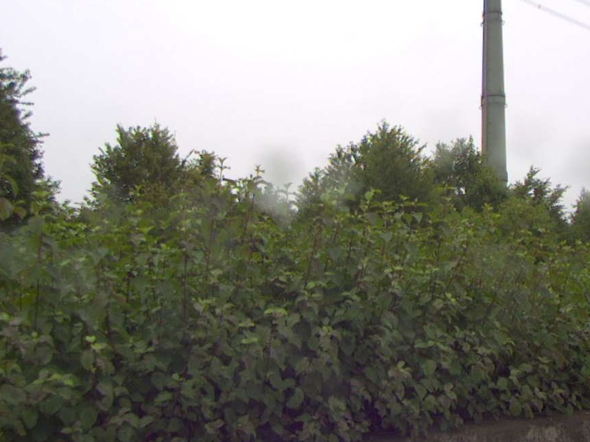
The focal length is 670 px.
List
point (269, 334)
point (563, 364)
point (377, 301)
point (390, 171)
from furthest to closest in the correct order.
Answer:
point (390, 171)
point (563, 364)
point (377, 301)
point (269, 334)

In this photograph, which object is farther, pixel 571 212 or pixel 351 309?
pixel 571 212

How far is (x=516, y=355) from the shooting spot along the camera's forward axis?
10.6 ft

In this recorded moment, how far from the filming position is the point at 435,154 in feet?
146

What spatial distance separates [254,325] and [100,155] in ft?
102

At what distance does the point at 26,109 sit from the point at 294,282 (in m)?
30.7

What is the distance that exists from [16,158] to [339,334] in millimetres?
26676

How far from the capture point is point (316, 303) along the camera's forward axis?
278 cm

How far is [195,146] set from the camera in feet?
112

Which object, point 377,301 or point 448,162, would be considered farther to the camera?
point 448,162

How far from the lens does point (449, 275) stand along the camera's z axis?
118 inches

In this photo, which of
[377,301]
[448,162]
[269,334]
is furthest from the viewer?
[448,162]

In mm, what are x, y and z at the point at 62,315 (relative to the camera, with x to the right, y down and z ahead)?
(-762, 301, 2195)

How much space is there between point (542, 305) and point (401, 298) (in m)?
0.81

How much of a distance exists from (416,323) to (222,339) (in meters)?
0.85

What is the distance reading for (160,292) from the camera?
262 centimetres

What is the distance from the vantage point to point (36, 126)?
1172 inches

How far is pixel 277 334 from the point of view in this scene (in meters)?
2.65

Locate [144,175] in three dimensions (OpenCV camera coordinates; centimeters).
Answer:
(-718, -204, 3226)

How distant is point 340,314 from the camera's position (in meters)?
2.76

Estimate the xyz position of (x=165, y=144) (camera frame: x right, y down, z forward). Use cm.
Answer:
(-640, -360, 3365)

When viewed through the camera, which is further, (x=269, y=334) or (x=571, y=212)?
(x=571, y=212)

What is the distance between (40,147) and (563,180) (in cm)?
3326
